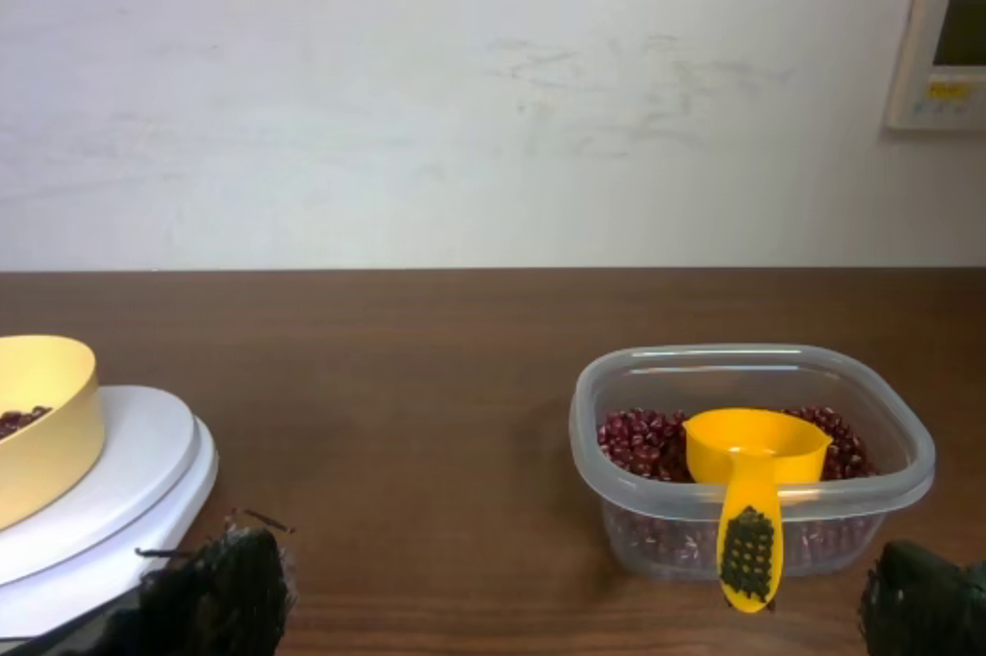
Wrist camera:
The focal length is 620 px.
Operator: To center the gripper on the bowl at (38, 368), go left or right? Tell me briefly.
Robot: It's left for the bowl at (38, 368).
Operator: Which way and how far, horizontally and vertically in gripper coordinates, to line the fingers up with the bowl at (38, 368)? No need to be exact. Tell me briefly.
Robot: Shift 0.29 m to the left and 0.08 m down.
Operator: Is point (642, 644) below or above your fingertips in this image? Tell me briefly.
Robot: Point (642, 644) appears below the fingertips in the image.
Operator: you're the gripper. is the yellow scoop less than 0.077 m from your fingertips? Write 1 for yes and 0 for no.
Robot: 0
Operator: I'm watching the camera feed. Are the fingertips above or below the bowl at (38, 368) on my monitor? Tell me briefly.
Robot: The fingertips appear below the bowl at (38, 368) in the camera image.
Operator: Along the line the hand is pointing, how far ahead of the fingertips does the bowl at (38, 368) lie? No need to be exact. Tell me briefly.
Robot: Approx. 0.21 m.
